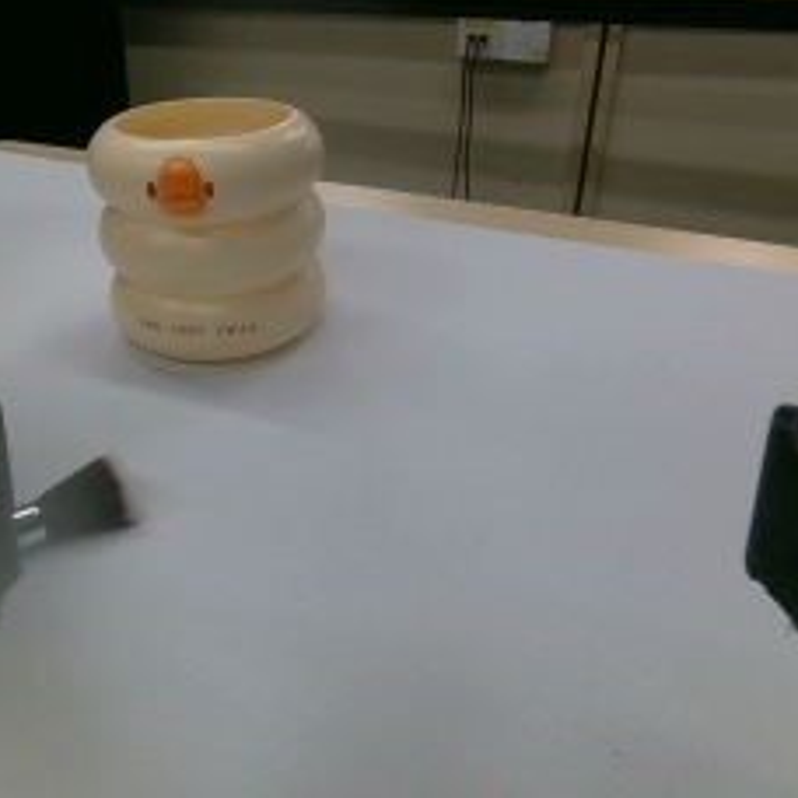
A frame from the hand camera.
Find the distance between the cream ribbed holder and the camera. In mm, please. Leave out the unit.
293
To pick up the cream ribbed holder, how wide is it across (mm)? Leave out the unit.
96
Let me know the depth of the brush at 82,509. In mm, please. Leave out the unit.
250
